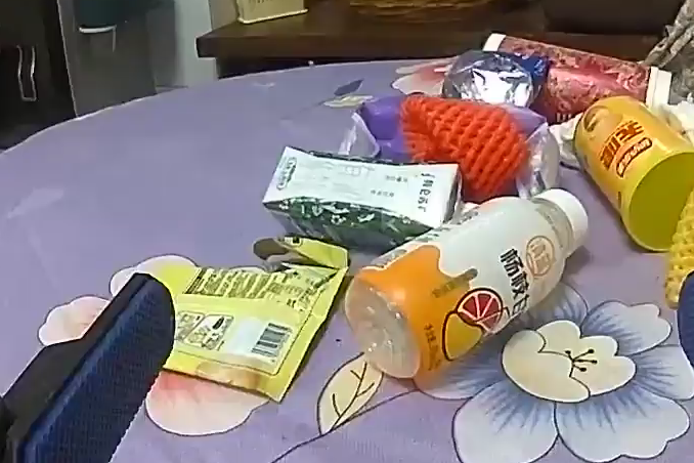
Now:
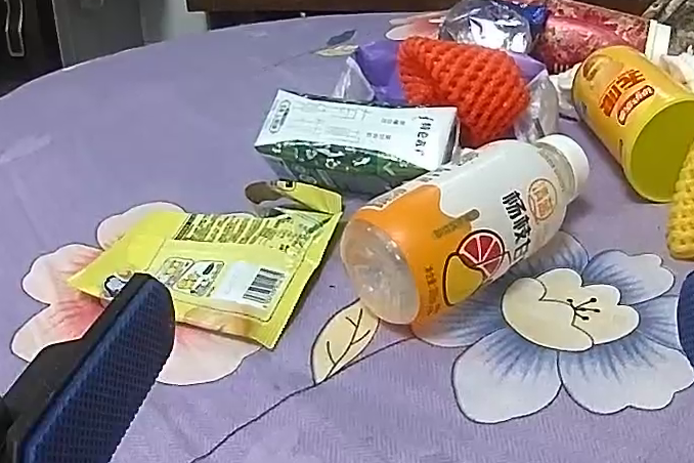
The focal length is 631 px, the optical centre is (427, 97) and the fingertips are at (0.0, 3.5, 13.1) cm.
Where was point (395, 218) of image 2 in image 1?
[396, 279]
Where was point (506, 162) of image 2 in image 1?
[504, 220]
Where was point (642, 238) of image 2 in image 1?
[640, 288]
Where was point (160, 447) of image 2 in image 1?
out of view
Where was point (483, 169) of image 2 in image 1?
[482, 228]
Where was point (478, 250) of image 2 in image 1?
[476, 307]
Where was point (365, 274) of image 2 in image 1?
[369, 330]
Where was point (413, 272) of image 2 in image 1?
[413, 330]
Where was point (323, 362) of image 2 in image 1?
[329, 414]
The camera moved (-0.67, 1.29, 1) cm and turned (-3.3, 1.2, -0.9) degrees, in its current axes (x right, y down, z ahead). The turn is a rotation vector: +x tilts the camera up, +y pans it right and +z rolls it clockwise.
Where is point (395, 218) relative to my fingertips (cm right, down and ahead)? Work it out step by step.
In image 1: (396, 279)
Lens distortion: too large to triangulate
Depth by eye ≈ 25.9 cm
Right of the camera = (x − centre x) × depth ÷ focal length = (395 − 427) × 25.9 ÷ 631 = -1.3 cm
Down from the camera = (y − centre y) × depth ÷ focal length = (218 − 97) × 25.9 ÷ 631 = 5.0 cm
From the fingertips = (right, down, depth) − fingertips = (-1.3, 5.0, 25.9) − (0.0, 3.5, 13.1) = (-1.3, 1.5, 12.8) cm
If I closed now, would that point be between the fingertips? no
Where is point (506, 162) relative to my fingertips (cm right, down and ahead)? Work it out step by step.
In image 1: (504, 220)
Lens distortion: too large to triangulate
Depth by eye ≈ 29.8 cm
Right of the camera = (x − centre x) × depth ÷ focal length = (506 − 427) × 29.8 ÷ 631 = 3.7 cm
Down from the camera = (y − centre y) × depth ÷ focal length = (162 − 97) × 29.8 ÷ 631 = 3.1 cm
From the fingertips = (right, down, depth) − fingertips = (3.7, 3.1, 29.8) − (0.0, 3.5, 13.1) = (3.7, -0.4, 16.7) cm
If I closed now, would that point be between the fingertips? no
